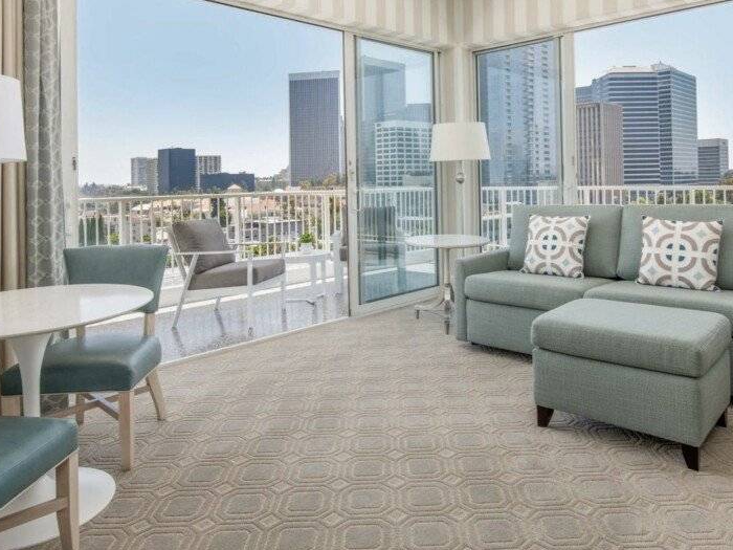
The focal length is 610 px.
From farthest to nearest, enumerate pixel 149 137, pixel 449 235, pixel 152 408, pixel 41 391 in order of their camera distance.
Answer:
1. pixel 149 137
2. pixel 449 235
3. pixel 152 408
4. pixel 41 391

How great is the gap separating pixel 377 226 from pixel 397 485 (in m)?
3.30

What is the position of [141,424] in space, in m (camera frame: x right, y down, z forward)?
(-1.03, 0.69, 2.89)

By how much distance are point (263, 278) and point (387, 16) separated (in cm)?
235

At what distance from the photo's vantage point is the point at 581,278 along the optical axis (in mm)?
3723

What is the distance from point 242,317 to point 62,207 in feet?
7.89

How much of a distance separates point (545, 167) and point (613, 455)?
3453 mm

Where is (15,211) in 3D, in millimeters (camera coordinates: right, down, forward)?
(-1594, -291, 2920)

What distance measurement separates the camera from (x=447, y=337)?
4288 mm

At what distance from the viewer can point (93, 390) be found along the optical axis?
2379 millimetres

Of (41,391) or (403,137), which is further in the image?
(403,137)

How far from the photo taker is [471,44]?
555 centimetres

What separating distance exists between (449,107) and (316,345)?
109 inches

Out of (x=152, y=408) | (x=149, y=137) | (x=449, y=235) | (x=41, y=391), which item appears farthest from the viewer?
(x=149, y=137)

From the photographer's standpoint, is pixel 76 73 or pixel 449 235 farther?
pixel 449 235

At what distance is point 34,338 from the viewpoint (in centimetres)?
215

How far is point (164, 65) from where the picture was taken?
22.2ft

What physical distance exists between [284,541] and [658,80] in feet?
19.9

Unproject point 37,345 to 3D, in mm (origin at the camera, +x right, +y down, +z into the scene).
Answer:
(-1112, 238, 2164)

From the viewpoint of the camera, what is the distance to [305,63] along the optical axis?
760cm

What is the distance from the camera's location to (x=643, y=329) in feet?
7.73

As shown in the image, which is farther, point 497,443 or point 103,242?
point 103,242

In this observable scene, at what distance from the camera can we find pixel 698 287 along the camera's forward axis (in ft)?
10.4
